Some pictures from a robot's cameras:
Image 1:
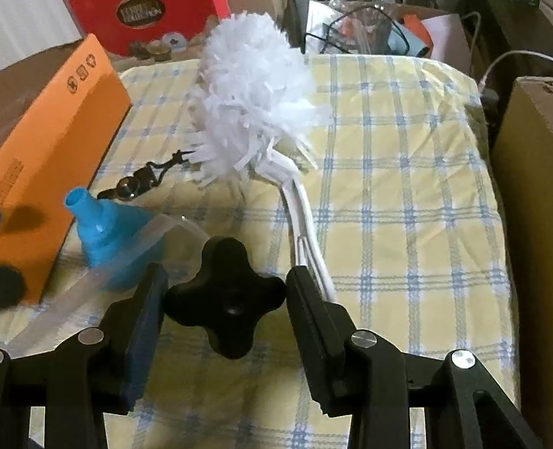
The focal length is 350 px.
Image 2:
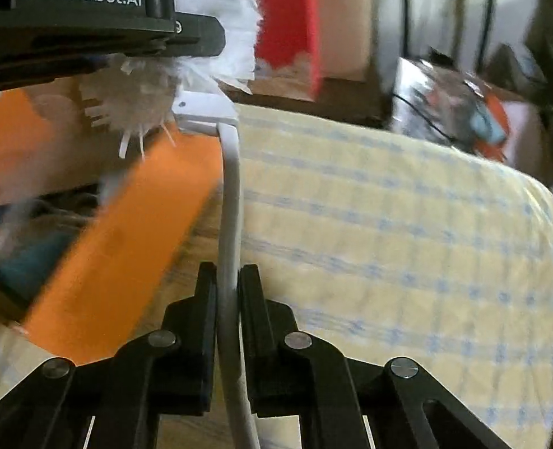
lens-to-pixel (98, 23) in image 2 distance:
65mm
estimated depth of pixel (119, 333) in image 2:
202mm
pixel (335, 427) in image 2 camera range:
54mm
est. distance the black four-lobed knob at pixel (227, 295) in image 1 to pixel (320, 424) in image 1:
114mm
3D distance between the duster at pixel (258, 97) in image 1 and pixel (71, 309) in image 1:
189mm
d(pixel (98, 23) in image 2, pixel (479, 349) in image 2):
276mm
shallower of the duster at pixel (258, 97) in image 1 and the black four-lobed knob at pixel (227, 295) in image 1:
the black four-lobed knob
